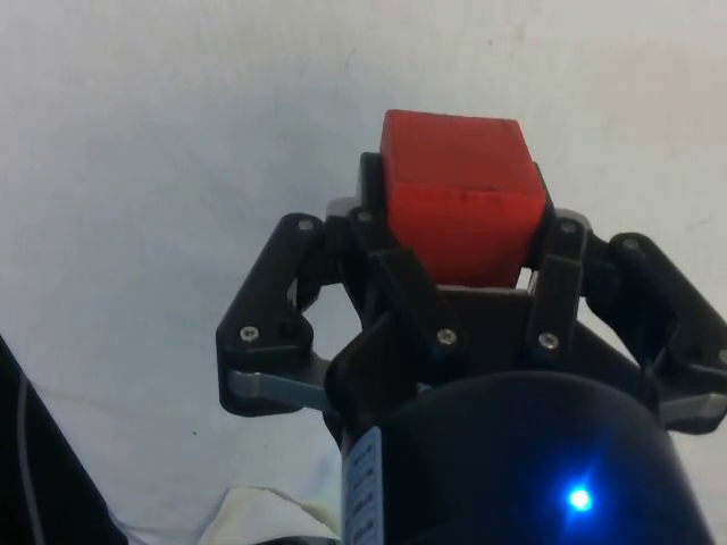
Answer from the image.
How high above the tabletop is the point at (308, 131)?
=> It's 0.0 cm up.
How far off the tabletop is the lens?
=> It's 39.5 cm up.
